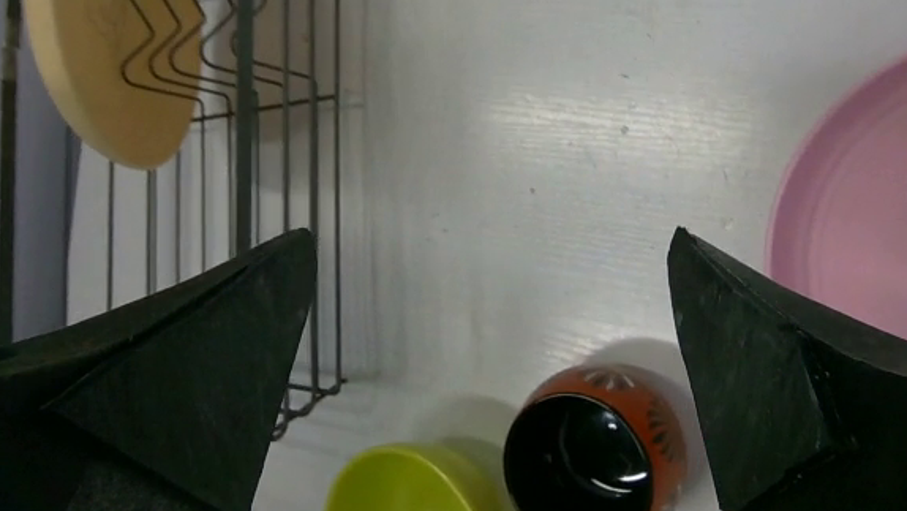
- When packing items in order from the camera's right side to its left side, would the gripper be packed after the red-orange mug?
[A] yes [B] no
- A
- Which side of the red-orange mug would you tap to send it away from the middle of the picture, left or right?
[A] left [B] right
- A
